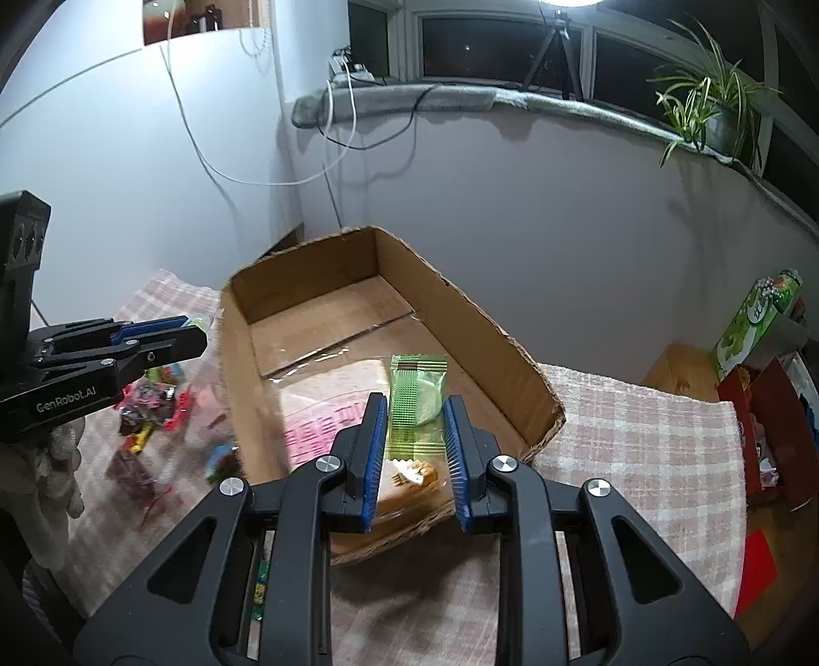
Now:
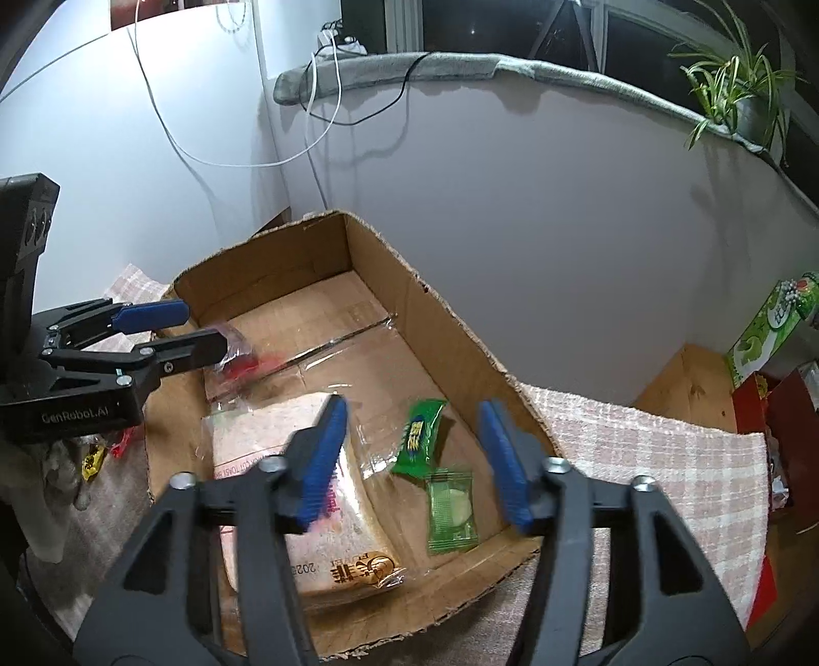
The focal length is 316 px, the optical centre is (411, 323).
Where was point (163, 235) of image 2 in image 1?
[191, 245]
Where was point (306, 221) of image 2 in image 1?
[345, 233]
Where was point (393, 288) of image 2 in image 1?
[418, 286]
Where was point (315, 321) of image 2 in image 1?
[353, 314]
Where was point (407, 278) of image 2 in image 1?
[431, 277]
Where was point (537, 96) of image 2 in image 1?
[529, 124]
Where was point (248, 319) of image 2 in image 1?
[293, 313]
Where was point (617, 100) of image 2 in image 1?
[599, 126]
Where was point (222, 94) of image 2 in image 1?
[245, 115]
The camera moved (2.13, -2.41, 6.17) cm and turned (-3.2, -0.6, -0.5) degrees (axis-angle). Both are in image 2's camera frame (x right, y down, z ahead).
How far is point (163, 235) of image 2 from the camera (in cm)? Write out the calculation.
Same point in image 1: (191, 245)
Lens distortion: too large to triangulate
Estimated depth ~ 39.3 cm
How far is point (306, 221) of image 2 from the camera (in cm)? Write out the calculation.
Same point in image 1: (345, 233)
Lens distortion: too large to triangulate
Estimated depth ~ 23.5 cm
